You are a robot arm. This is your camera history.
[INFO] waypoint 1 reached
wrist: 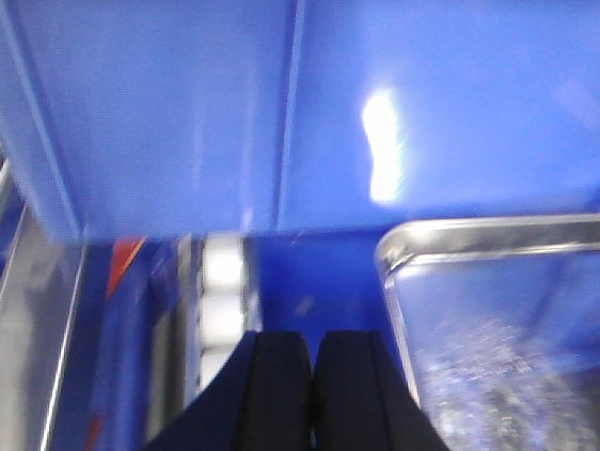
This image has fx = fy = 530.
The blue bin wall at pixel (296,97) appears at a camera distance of 23.4 centimeters.
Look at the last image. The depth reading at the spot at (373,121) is 25.4 centimeters.
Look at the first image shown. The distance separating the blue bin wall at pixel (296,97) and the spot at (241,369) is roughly 16.0 centimeters.
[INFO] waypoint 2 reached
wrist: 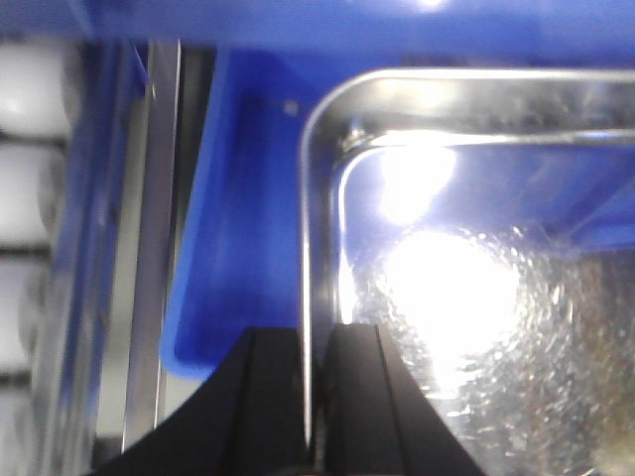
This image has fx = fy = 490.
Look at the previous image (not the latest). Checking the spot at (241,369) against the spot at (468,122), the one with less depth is the spot at (241,369).
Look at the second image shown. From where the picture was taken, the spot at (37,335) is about 16.7 centimeters away.
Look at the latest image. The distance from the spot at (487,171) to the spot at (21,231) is 15.9 centimeters.
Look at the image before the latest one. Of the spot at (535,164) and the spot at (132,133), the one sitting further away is the spot at (535,164).
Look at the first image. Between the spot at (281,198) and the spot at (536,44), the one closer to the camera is the spot at (536,44).
